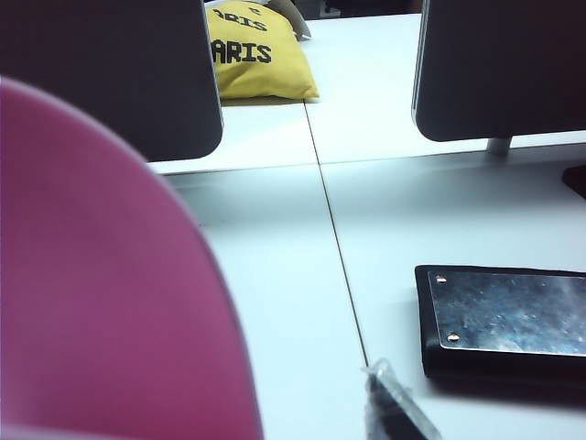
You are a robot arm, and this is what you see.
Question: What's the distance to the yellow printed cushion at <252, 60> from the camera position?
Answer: About 60.1 cm.

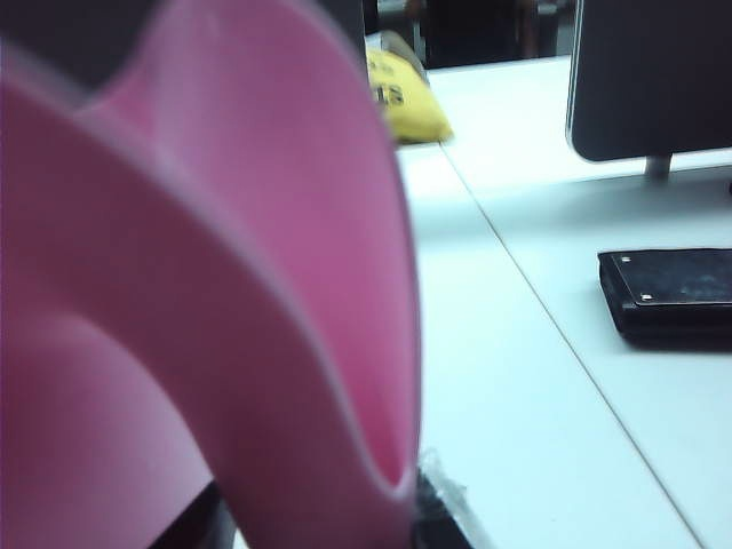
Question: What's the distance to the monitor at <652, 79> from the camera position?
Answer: About 49.9 cm.

